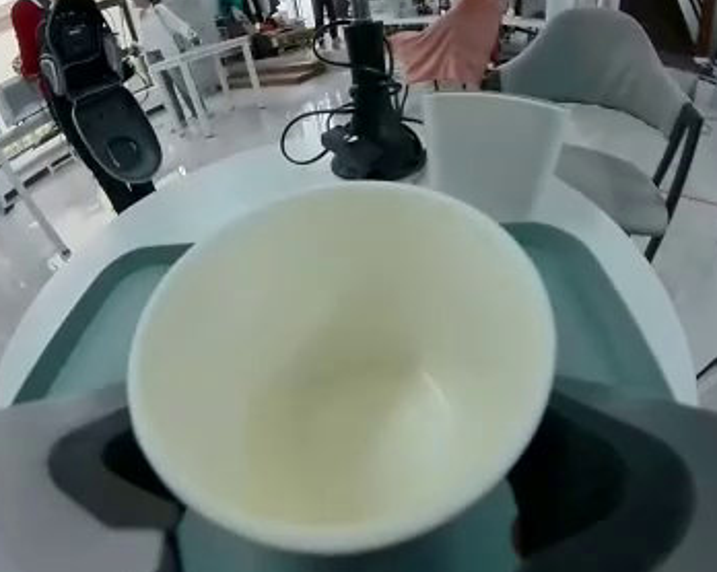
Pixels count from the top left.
I want to know how far the spot at pixel (425, 44) is from the camera. Give it in centimetres.
Answer:
156.1 centimetres
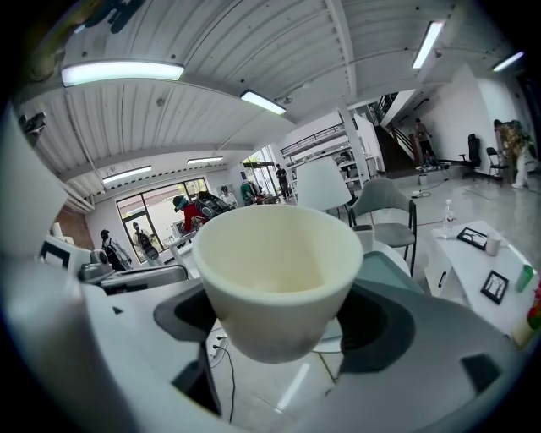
I want to know how far the spot at pixel (356, 178) is from the camera. Give it in centimetres.
Answer:
282.3 centimetres
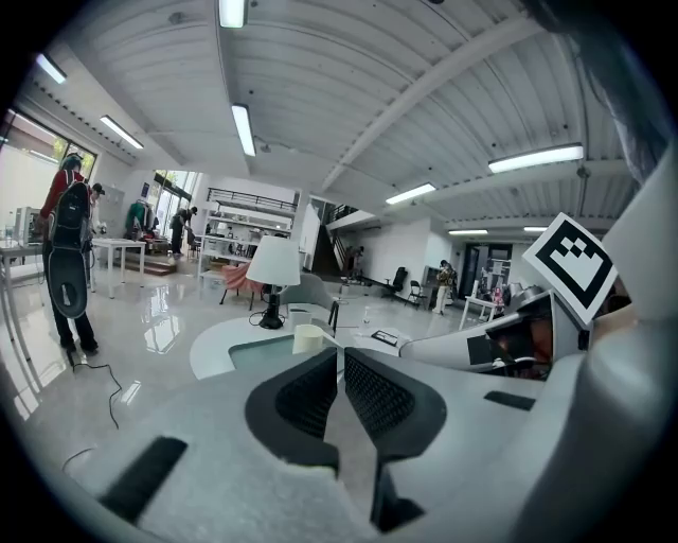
I want to know how far the spot at pixel (387, 142) is from the camera. Give it in centimetres.
Answer:
202.0 centimetres
